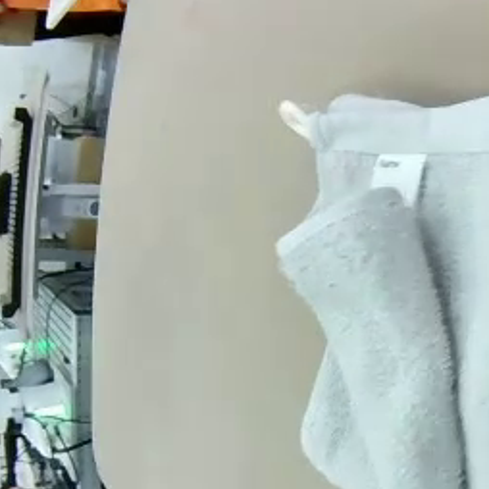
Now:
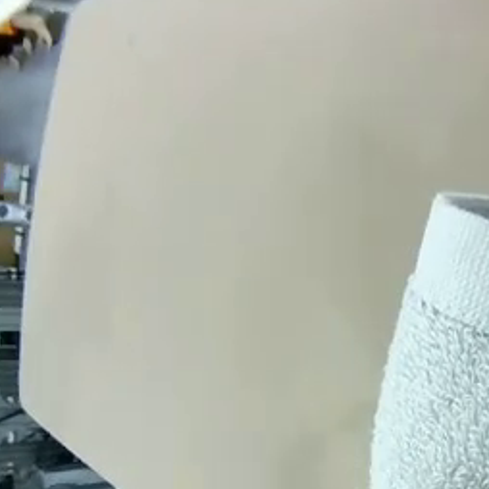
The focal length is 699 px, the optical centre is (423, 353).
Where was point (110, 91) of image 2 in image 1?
[171, 81]
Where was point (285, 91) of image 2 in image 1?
[415, 84]
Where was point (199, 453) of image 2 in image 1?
out of view
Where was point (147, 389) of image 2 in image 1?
out of view
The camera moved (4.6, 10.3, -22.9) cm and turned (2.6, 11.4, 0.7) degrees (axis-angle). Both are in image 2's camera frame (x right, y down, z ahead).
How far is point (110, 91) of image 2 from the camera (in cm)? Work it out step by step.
Same point in image 1: (171, 81)
Lens distortion: too large to triangulate
Estimated depth ≈ 72.8 cm
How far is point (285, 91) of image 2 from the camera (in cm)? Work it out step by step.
Same point in image 1: (415, 84)
Lens distortion: too large to triangulate
Estimated depth ≈ 51.6 cm
